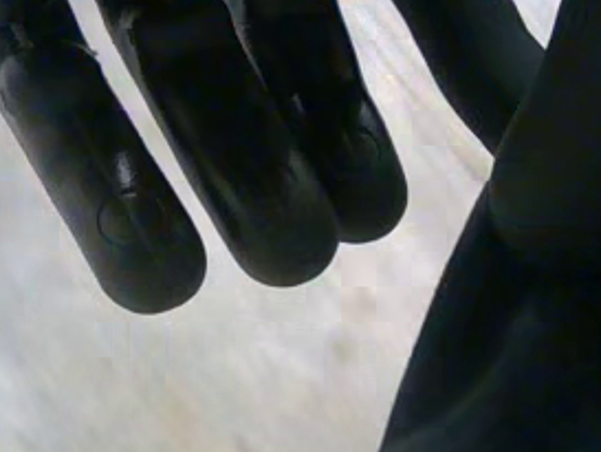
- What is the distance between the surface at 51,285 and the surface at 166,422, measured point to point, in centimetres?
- Estimated: 18 centimetres.
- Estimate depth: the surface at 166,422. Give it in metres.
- 0.66 metres, roughly.
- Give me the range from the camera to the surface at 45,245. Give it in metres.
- Roughly 0.78 metres from the viewpoint.
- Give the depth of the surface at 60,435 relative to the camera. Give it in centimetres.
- Depth: 68 centimetres.
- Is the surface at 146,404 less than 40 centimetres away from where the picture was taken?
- no
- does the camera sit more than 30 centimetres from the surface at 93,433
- yes
